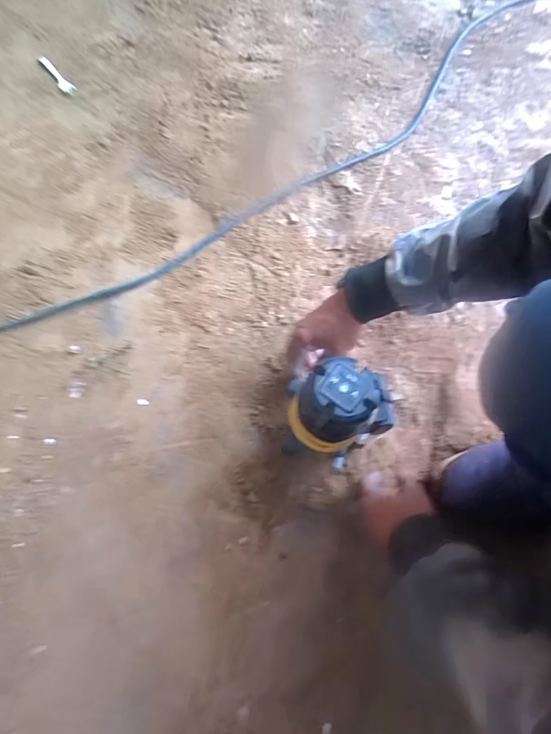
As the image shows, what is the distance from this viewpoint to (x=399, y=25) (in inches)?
40.10

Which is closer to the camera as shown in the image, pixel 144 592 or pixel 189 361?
pixel 144 592

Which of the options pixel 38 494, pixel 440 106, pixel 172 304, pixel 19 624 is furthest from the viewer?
pixel 440 106

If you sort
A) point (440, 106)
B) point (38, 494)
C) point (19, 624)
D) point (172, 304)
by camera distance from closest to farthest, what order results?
point (19, 624)
point (38, 494)
point (172, 304)
point (440, 106)

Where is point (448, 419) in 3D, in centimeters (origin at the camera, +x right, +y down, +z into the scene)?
(26.4, 8.0, 61.9)

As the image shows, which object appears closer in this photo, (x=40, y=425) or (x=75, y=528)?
(x=75, y=528)

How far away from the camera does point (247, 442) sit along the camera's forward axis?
1.957 feet

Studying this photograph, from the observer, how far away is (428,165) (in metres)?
0.823

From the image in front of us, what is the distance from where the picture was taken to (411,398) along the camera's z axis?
632 millimetres

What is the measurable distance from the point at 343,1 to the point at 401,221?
76.6cm

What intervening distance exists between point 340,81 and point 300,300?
1.999 ft

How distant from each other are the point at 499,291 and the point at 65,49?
3.662 ft

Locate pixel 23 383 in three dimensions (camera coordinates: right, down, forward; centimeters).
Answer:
(-39.2, 2.6, 61.4)

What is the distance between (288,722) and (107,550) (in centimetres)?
30.6

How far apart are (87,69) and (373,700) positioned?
50.99 inches

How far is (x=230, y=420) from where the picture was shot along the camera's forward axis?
0.607m

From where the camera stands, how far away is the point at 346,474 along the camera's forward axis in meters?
0.584

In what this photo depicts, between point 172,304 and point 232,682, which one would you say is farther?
point 172,304

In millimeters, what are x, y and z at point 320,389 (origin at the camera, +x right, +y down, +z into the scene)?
(49, 23, 432)

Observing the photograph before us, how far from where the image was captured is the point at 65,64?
2.979 feet

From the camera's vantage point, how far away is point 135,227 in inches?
28.98

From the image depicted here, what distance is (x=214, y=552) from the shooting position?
0.541 m

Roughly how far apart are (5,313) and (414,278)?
64.9 cm
